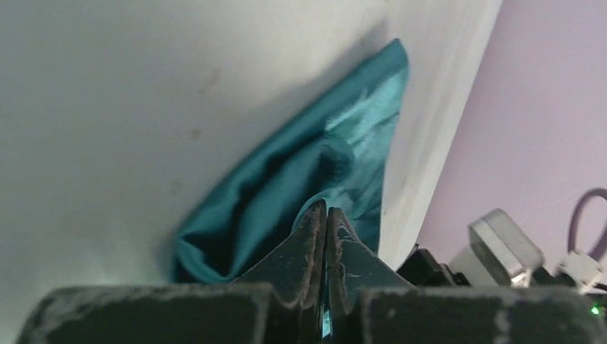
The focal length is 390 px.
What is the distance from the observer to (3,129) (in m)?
0.067

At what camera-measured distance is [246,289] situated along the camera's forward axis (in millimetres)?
35

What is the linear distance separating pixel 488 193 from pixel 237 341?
0.784 metres

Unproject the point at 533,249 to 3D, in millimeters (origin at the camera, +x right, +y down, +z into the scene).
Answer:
(134, 46, 220)

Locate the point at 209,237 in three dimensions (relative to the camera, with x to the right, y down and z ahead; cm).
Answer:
(-2.9, 2.0, 12.4)

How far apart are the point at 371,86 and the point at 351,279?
11.7 centimetres

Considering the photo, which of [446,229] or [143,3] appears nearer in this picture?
[143,3]

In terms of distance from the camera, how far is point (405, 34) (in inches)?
9.04

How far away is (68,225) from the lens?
0.085 meters

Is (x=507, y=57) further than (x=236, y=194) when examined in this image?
Yes

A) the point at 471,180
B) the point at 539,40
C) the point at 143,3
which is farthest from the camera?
the point at 471,180

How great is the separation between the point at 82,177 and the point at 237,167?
53 millimetres

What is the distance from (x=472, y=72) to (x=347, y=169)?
491 mm

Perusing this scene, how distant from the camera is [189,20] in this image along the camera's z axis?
0.090m

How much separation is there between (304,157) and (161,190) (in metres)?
0.061

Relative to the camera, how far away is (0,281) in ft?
0.253

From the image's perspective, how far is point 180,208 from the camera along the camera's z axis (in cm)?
11.4

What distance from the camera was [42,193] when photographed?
0.077 m

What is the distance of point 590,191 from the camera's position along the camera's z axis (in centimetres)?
63.6

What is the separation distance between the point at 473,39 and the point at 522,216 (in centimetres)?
40.2

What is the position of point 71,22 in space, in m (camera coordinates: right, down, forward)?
(-0.039, -0.026, 0.069)

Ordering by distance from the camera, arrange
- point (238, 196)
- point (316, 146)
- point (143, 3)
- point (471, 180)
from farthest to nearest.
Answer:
point (471, 180)
point (316, 146)
point (238, 196)
point (143, 3)
